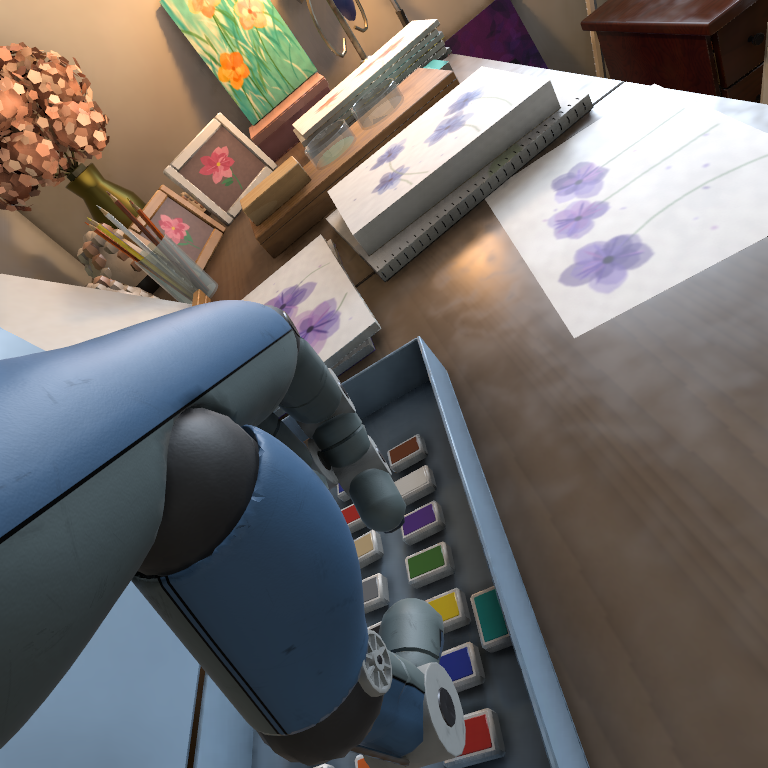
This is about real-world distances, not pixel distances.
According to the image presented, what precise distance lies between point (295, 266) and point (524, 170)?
1.068ft

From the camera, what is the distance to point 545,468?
1.090ft

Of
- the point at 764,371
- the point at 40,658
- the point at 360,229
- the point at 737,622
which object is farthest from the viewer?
the point at 360,229

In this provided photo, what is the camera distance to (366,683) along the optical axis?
5.43 inches

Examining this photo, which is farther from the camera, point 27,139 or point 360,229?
point 27,139

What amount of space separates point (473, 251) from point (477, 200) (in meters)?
0.088

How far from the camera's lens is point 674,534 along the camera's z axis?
0.266 m

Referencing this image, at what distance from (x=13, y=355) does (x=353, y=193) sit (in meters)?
0.459

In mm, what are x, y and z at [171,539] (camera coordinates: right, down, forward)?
(-43, 31, 105)

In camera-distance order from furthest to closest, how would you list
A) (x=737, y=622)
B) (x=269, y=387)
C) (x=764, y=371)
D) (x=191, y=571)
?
1. (x=764, y=371)
2. (x=737, y=622)
3. (x=269, y=387)
4. (x=191, y=571)

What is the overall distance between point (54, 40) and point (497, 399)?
4.714ft

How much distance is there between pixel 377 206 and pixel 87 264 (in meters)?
0.813

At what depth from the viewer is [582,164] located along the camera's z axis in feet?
1.705

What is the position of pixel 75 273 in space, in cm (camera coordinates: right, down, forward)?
(-85.6, -30.7, 144.1)

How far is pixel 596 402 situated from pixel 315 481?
263 millimetres

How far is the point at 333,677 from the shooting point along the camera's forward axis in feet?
0.426

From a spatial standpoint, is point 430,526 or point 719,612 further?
point 430,526

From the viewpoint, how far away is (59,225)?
1.431 meters

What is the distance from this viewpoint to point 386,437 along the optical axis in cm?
43.1

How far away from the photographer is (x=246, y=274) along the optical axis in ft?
2.931

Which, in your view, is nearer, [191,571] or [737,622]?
[191,571]

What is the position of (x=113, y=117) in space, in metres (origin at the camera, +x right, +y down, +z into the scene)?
(-0.689, -0.679, 1.323)

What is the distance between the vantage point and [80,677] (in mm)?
270
